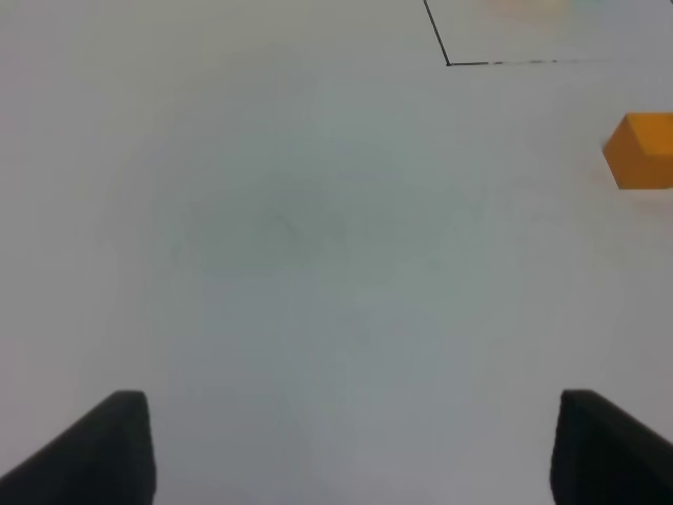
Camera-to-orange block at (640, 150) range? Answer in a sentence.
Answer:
Relative to the camera, the orange block at (640, 150) sits at a depth of 43.4 cm.
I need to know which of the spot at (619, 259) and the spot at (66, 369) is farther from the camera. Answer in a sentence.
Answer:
Ranking the spot at (619, 259) and the spot at (66, 369) by depth, the farther comes out as the spot at (619, 259).
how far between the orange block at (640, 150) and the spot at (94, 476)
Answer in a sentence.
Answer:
In the real scene, the orange block at (640, 150) and the spot at (94, 476) are separated by 42.6 cm, point to point.
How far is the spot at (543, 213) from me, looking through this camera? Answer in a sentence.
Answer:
The camera is separated from the spot at (543, 213) by 42.8 cm.
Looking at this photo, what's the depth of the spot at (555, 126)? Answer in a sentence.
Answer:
In this image, the depth of the spot at (555, 126) is roughly 48.0 cm.
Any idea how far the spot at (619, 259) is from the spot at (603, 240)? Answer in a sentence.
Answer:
The distance from the spot at (619, 259) to the spot at (603, 240) is 1.7 cm.
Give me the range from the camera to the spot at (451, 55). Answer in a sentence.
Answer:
The spot at (451, 55) has a depth from the camera of 52.1 cm.
